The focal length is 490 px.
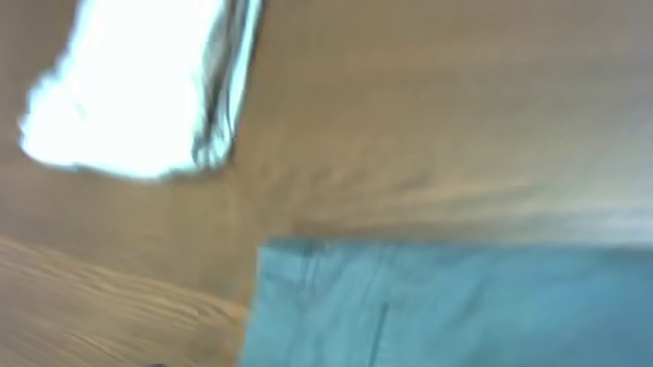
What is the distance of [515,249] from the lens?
0.312 m

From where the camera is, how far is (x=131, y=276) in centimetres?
46.3

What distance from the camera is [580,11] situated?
344mm

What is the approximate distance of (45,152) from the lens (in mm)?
542

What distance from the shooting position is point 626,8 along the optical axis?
32.9 cm

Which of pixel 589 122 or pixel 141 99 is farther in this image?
pixel 141 99

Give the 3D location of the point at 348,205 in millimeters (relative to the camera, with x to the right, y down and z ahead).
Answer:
(17, 18, 379)

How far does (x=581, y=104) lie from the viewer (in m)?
0.323

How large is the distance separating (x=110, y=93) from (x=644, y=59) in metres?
0.472

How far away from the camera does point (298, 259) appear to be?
34.8cm

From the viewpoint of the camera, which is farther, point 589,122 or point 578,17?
point 578,17

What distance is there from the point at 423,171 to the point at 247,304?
0.176 meters

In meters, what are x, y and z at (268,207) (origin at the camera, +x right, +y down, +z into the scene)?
(-0.049, 0.021, 0.414)

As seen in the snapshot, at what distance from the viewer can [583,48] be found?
334 mm

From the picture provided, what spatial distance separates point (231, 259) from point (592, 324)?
0.275 metres

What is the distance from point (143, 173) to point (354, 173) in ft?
0.737

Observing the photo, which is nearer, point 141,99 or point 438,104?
point 438,104

